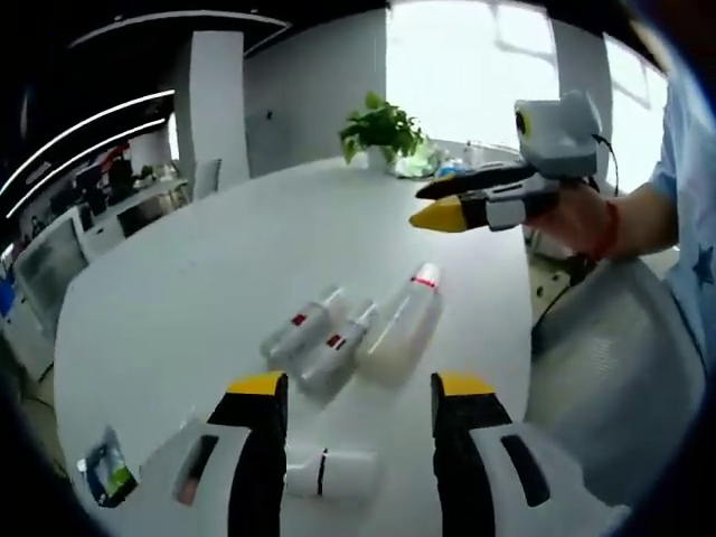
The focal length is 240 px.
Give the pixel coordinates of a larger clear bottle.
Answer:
[401, 326]

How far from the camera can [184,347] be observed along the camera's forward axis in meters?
0.229

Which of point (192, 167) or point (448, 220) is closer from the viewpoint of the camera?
point (448, 220)

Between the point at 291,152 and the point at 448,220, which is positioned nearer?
the point at 448,220

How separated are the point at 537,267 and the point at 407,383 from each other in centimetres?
191.2

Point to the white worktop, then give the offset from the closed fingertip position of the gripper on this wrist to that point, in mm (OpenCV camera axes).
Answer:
[213,269], offset (-276, -49, 257)

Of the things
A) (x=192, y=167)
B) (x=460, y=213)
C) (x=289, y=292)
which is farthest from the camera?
(x=192, y=167)

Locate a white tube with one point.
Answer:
(331,474)

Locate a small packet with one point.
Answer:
[105, 479]

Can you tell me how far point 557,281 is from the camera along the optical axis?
4.498 ft

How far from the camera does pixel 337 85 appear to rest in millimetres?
2174

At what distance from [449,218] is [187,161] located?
3.135 m

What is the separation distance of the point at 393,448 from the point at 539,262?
2.077m

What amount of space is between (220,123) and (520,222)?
3.068 meters

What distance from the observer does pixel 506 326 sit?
25.8 cm

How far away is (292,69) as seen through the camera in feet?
7.347

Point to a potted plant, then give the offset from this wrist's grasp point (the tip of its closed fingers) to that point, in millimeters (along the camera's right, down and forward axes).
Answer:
(383, 130), offset (92, -644, 775)

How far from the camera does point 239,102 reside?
210.4cm

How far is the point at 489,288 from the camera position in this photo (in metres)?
0.324

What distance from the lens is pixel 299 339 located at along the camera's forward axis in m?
0.229

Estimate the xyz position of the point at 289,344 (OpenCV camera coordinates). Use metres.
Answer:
(-0.073, 0.075, 0.220)

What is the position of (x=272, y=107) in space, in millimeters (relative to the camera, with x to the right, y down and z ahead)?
(-1278, -2277, 2638)
